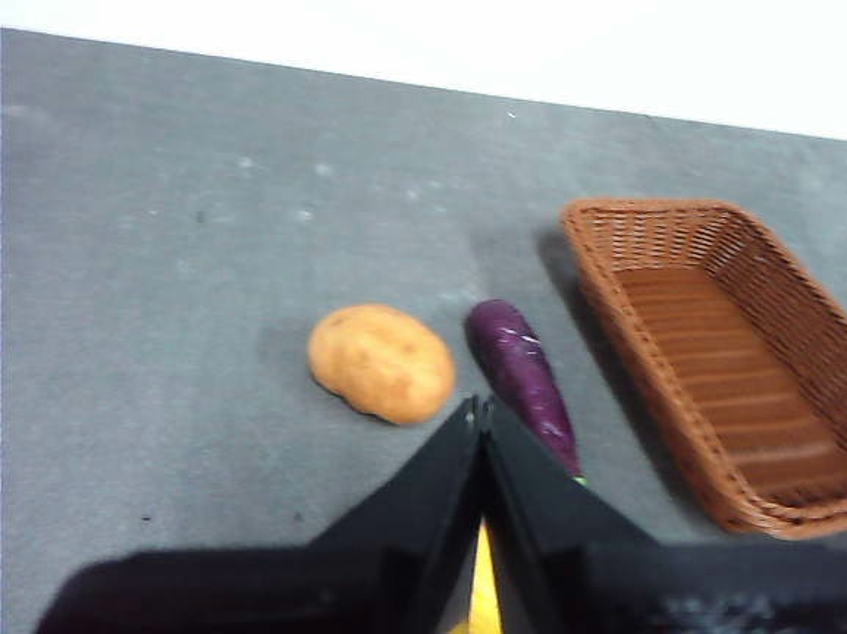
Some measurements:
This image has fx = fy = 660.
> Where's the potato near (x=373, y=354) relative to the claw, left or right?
Left
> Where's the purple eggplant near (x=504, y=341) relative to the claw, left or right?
Right
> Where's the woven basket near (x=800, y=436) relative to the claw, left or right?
Right
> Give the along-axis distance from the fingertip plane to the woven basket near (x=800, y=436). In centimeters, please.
~29.6 centimeters
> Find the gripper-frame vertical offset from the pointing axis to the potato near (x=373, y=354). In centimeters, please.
10.0 centimeters down
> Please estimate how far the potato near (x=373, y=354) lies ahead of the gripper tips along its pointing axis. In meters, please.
~0.227 meters
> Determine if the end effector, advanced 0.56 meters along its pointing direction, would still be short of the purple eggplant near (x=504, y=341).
No
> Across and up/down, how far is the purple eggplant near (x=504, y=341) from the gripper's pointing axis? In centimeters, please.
1.5 centimeters right and 11.8 centimeters down
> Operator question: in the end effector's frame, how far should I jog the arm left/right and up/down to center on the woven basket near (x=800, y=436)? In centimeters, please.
22.9 centimeters right and 19.9 centimeters down
